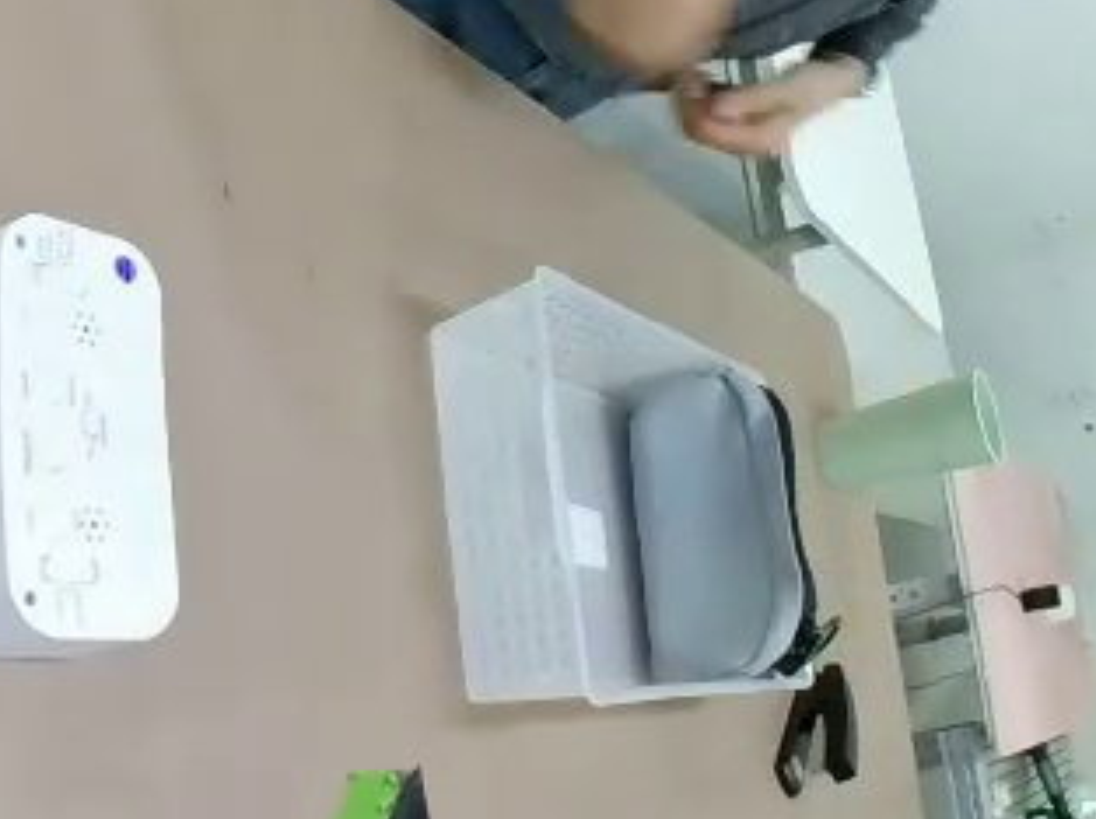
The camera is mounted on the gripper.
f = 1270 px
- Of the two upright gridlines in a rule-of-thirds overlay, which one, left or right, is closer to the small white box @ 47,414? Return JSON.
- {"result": "left"}
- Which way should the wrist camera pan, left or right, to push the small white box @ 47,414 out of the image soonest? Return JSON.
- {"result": "right"}
